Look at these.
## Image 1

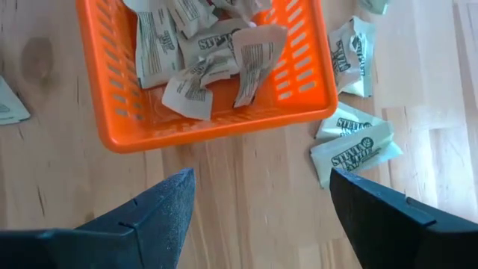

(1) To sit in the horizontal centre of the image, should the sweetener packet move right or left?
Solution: left
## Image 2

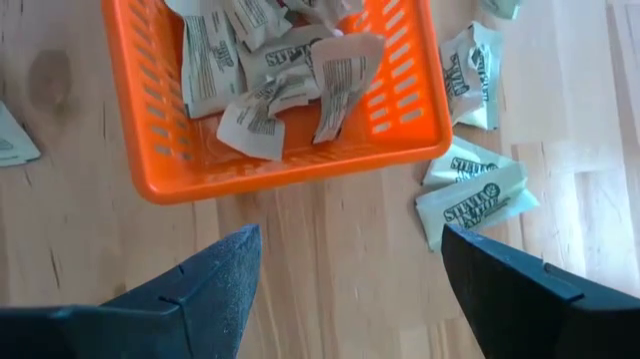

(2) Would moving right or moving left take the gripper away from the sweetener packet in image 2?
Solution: left
